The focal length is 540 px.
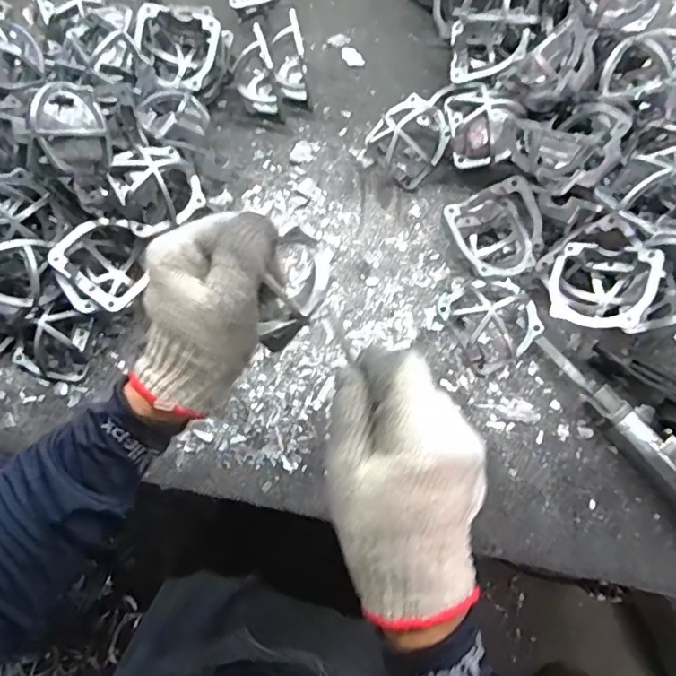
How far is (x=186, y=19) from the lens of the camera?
22.87 inches

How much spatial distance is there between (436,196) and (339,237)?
11.3cm

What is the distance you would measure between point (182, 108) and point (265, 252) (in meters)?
0.31

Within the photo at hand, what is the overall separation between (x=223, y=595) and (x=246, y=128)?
1.674ft

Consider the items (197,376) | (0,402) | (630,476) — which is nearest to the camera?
(197,376)

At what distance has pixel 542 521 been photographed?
462 millimetres

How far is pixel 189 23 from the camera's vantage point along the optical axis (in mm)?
590

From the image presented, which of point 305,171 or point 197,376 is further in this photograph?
point 305,171

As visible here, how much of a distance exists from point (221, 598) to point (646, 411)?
448mm

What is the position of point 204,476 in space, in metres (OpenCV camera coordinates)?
(-0.120, 0.125, 0.487)

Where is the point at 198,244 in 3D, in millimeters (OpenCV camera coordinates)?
(-83, -56, 322)

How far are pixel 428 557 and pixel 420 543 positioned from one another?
10 mm

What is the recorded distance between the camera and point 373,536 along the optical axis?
11.16 inches

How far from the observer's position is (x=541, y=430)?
490 mm

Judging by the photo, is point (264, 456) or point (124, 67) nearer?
point (264, 456)

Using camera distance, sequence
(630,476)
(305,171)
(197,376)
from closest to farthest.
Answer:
(197,376)
(630,476)
(305,171)

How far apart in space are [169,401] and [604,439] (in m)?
0.38

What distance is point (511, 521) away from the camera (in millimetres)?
463

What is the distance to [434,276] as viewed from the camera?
0.55m

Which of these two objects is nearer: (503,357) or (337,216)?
(503,357)

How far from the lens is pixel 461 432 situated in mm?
287

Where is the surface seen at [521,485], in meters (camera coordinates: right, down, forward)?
(0.161, 0.129, 0.474)

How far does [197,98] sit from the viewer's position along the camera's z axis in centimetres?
59.0
